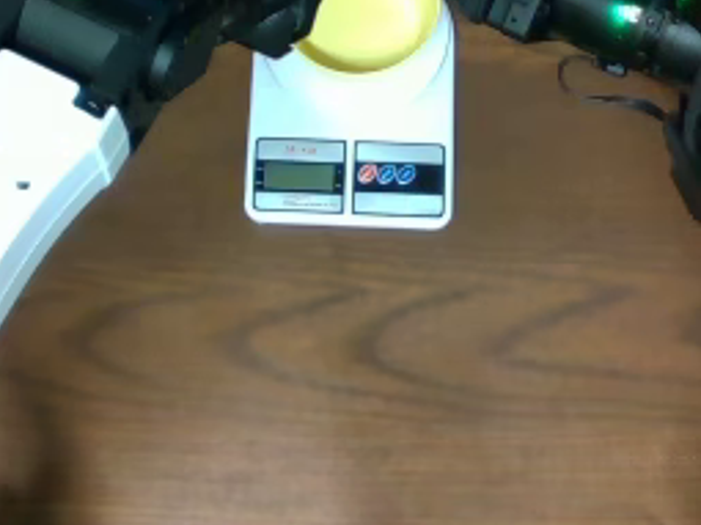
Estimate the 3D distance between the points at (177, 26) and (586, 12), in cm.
24.7
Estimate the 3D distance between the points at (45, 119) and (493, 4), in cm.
28.5
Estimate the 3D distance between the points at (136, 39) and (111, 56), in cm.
1.1
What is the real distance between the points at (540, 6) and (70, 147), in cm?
27.5
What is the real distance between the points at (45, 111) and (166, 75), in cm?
5.0
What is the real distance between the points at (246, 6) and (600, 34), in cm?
18.4
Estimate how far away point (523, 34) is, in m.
0.62
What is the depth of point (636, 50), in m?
0.63
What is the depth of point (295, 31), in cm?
64.5
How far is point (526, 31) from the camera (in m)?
0.62
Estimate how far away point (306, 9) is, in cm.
64.5
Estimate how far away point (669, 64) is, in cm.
62.0
